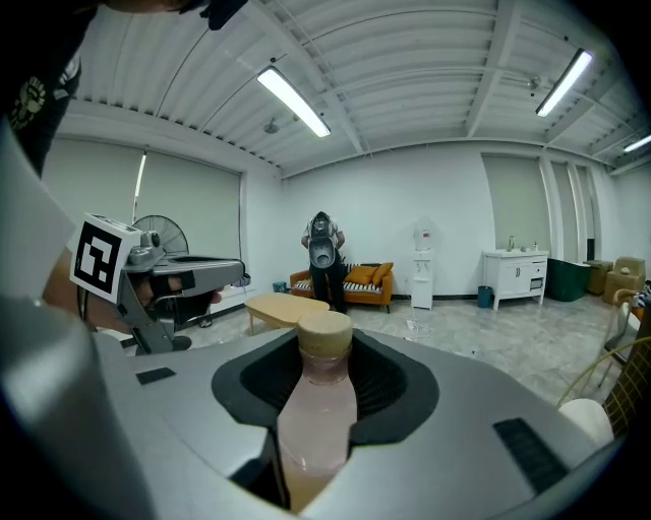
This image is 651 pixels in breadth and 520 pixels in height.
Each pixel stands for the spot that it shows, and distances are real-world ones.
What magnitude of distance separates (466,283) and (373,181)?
2497mm

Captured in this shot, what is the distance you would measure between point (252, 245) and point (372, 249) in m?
2.336

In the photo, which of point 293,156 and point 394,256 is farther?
point 293,156

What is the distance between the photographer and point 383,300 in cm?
210.7

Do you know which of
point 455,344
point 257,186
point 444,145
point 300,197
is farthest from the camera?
point 300,197

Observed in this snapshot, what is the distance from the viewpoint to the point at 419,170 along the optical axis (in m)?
2.313

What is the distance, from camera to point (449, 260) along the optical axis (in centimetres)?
221.0

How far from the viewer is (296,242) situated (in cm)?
357.0

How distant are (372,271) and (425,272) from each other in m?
0.825

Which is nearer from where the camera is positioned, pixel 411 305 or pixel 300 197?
pixel 411 305

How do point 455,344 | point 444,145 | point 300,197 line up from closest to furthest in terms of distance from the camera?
point 455,344 < point 444,145 < point 300,197

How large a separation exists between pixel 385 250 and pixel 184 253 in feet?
9.806

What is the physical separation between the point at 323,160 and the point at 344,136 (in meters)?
0.701

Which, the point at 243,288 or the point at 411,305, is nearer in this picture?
the point at 411,305

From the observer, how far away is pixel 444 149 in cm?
205.1

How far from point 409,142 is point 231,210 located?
3.546 metres

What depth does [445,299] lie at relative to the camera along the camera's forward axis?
88.68 inches

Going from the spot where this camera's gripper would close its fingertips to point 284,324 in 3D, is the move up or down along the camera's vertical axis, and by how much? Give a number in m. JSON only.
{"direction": "down", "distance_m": 0.529}

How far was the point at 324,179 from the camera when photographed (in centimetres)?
318.7

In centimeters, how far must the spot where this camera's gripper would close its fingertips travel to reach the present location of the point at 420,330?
200.9

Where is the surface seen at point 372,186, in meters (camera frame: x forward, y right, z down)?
(2.736, 0.898, -1.323)

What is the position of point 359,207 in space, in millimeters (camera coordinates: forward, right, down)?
(2888, 657, -932)

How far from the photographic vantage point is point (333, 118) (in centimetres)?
193.7

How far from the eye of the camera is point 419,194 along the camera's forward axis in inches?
92.95

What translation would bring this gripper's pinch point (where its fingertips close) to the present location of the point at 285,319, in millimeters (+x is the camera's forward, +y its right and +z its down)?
(1088, -324, 472)

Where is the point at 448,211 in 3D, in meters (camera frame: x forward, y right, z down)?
(2.162, 2.066, -0.743)

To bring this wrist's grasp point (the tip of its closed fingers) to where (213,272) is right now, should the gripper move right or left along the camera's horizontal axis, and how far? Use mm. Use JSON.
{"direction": "left", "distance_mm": 114}
